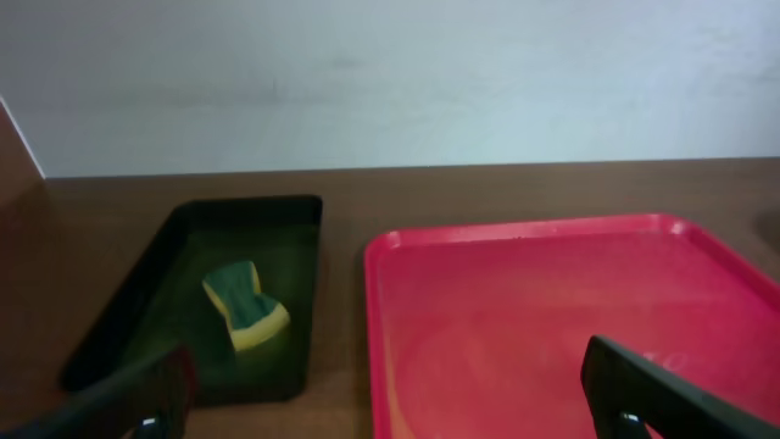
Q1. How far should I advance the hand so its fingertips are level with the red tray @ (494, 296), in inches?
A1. 10.6 in

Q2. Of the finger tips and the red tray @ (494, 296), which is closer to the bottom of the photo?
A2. The finger tips

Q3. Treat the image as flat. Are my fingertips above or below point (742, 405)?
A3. Above

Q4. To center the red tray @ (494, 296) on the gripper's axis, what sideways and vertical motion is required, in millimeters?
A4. Right: 109 mm, then down: 183 mm

